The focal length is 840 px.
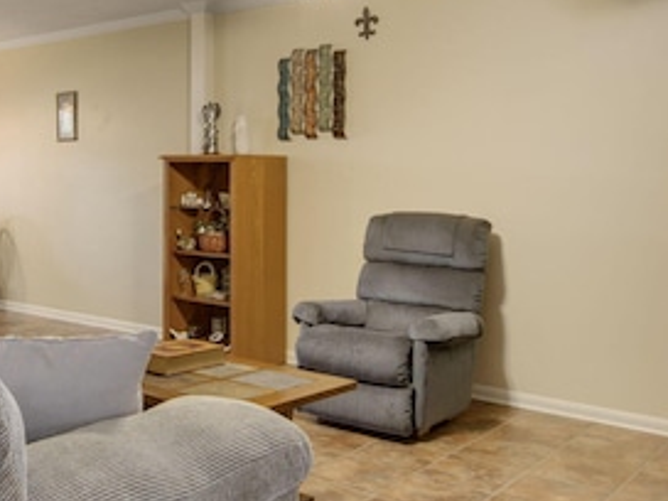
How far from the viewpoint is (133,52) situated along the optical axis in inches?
242

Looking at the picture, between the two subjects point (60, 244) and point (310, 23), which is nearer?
point (310, 23)

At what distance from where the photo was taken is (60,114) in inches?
260

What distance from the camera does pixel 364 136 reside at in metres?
5.18

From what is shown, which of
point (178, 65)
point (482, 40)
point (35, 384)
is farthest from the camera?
point (178, 65)

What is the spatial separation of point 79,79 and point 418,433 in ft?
13.3

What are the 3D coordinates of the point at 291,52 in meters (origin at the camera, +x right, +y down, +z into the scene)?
(-0.29, -1.29, 5.41)

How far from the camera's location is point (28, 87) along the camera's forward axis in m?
6.81

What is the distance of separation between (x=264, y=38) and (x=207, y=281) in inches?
65.7

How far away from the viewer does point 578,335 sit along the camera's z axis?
15.1 feet

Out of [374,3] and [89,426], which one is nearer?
[89,426]

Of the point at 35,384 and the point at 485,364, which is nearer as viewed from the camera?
the point at 35,384

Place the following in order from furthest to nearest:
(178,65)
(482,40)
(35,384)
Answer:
(178,65) > (482,40) > (35,384)

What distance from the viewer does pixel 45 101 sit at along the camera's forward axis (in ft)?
22.0

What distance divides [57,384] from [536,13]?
12.0ft

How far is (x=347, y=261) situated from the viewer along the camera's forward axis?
5330 millimetres

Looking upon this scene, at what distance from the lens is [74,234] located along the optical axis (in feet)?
21.7

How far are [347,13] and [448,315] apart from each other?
2070 mm

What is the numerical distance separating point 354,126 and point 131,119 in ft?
6.43

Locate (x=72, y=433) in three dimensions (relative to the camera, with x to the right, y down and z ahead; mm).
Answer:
(-514, 357, 1615)

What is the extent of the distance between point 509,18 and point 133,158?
9.77 feet

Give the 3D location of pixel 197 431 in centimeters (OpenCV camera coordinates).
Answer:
(-27, 35, 166)

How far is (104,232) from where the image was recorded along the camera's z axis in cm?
642
